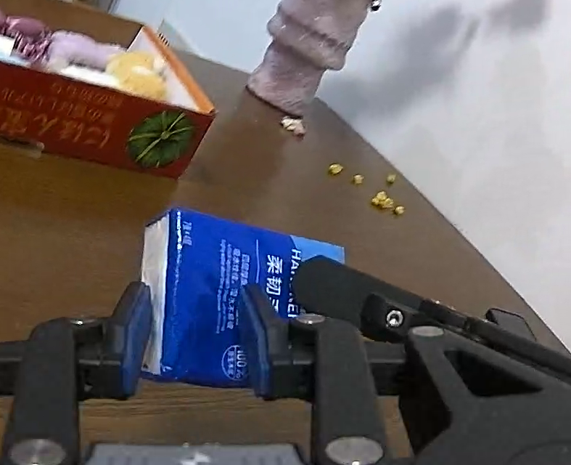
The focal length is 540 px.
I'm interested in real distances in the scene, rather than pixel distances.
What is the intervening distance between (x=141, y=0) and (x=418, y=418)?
6.608ft

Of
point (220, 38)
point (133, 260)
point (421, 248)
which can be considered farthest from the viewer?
point (220, 38)

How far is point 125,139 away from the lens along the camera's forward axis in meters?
0.419

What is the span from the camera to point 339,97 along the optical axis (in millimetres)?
1038

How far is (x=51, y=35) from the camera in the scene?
0.507 metres

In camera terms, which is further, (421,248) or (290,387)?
(421,248)

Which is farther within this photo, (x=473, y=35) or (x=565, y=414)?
(x=473, y=35)

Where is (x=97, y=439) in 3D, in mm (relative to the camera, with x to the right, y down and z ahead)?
(-84, 100, 232)

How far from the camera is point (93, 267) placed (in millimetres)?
329

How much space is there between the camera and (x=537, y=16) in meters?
0.721

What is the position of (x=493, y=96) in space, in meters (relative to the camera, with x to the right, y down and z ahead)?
(0.329, -0.199, 0.784)

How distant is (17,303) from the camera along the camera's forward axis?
27.0 cm

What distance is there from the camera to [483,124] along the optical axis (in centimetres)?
79.5

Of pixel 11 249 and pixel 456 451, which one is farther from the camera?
pixel 11 249

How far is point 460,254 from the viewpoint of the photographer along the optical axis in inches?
28.49

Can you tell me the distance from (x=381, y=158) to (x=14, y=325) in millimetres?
728

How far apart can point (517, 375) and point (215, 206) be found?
405 millimetres

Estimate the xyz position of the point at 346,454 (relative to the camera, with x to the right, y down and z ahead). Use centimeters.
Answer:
(0.8, 2.8, 6.5)

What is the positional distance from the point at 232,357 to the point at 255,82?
73.2 cm

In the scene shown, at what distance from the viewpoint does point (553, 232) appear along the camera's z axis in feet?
2.288

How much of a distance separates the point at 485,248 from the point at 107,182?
0.579 metres

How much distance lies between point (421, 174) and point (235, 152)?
0.400 metres

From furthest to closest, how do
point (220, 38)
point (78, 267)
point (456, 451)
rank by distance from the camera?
point (220, 38) → point (78, 267) → point (456, 451)
